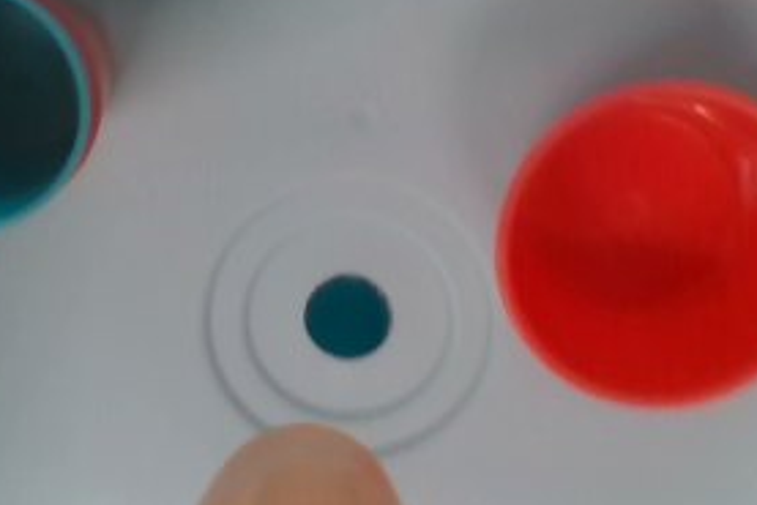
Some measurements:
Input: If you reflected this image in a mirror held along its side edge, would the reflection show the drain to the left or right of the red mug?
Output: right
Input: If this image were projected onto a see-through screen, is the red mug on the left or right for viewers behind the screen?
Output: left
